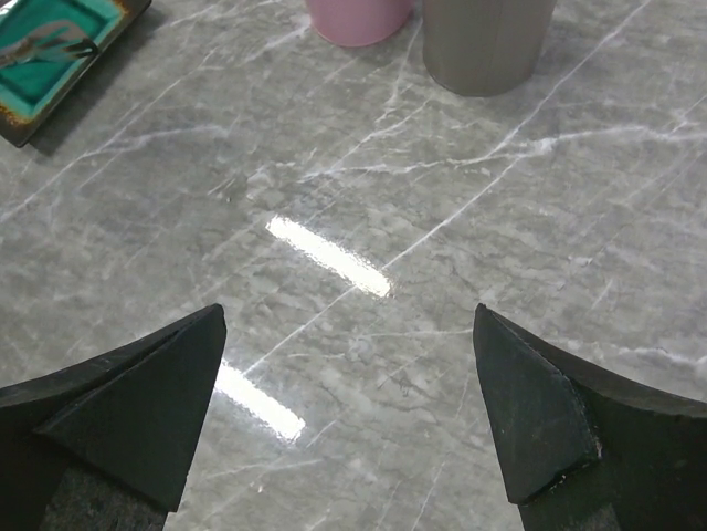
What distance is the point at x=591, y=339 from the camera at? It's roughly 32.4 centimeters from the lens.
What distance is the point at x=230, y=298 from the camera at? It's roughly 37.6 centimeters from the lens.
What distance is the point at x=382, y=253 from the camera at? It's roughly 36.5 centimeters from the lens.
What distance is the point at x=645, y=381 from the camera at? It's roughly 31.1 centimeters from the lens.
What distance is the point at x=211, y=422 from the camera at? It's roughly 35.2 centimeters from the lens.
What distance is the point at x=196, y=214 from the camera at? It's roughly 40.3 centimeters from the lens.
